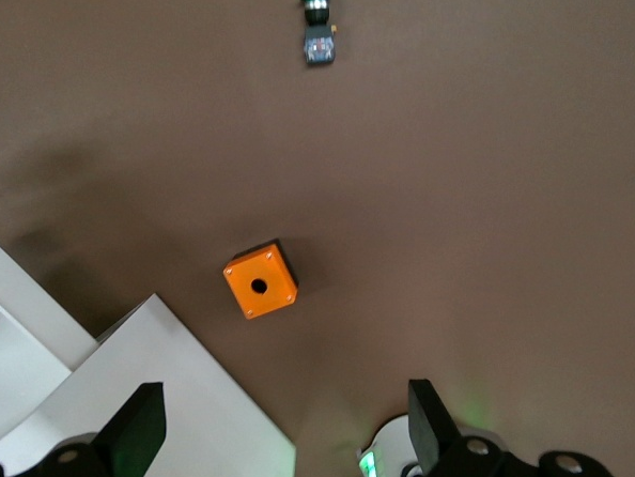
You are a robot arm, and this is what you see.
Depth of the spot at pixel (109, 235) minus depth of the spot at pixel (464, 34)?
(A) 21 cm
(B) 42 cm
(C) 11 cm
C
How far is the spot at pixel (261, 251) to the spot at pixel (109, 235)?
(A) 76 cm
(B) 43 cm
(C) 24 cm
C
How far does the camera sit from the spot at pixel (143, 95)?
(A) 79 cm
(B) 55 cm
B
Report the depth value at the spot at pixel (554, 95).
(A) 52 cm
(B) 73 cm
A
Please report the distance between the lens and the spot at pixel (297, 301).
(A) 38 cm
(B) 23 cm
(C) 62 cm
C
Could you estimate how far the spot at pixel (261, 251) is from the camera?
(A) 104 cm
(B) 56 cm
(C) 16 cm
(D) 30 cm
B
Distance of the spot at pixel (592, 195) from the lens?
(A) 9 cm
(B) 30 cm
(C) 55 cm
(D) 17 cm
C
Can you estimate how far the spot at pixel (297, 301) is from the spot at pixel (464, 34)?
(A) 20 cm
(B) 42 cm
B
